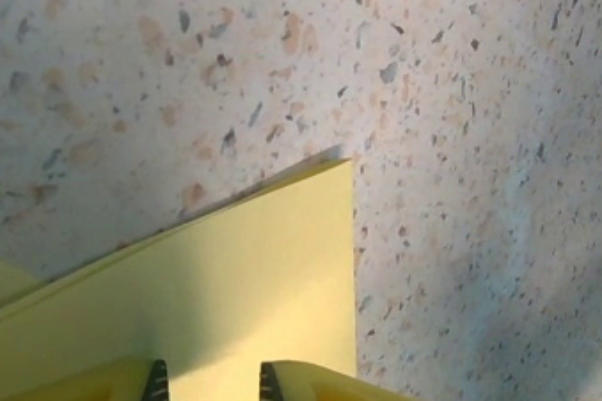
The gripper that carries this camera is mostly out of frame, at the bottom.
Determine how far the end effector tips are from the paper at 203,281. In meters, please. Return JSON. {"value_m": 0.015}
